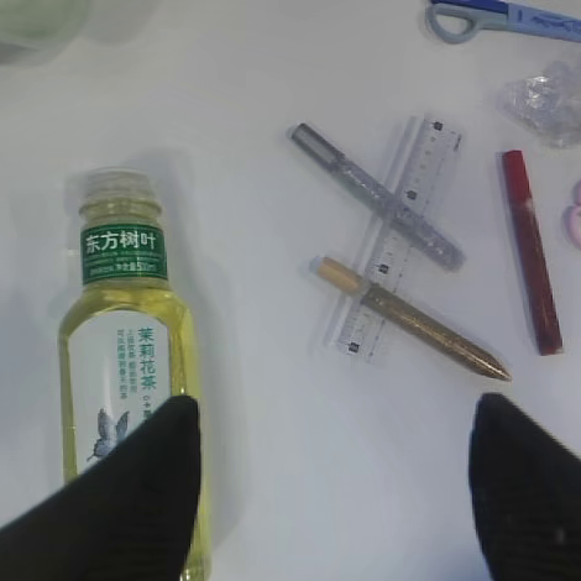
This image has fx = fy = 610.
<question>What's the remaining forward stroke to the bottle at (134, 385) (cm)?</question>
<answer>13.6 cm</answer>
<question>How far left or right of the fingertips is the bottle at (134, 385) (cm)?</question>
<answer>left: 8.9 cm</answer>
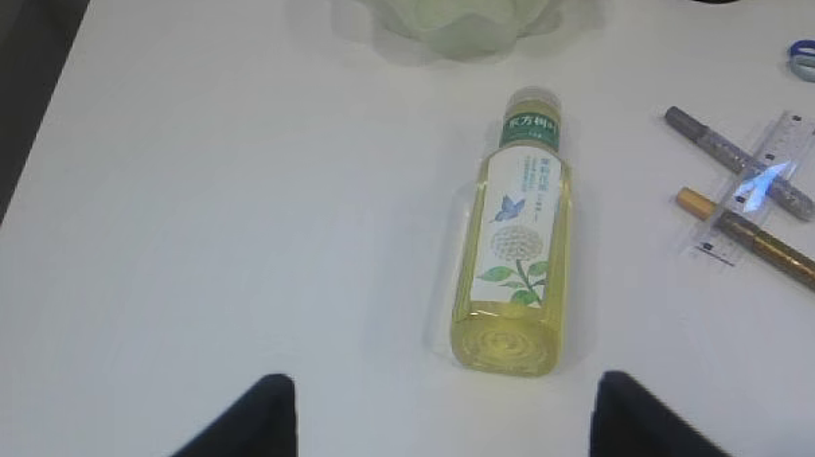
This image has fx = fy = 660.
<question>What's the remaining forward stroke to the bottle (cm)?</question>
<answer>23.2 cm</answer>
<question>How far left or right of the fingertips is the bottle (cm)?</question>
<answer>right: 4.4 cm</answer>
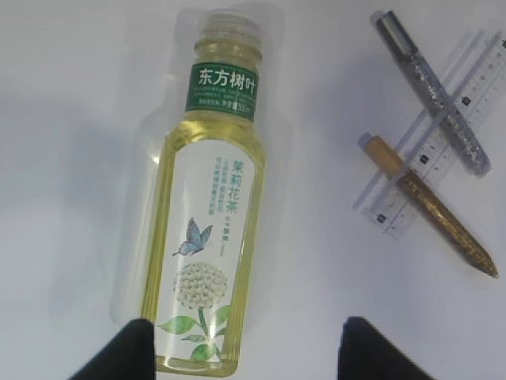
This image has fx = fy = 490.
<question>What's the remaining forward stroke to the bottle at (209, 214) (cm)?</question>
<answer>14.4 cm</answer>
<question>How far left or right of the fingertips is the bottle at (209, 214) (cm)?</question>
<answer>left: 1.9 cm</answer>
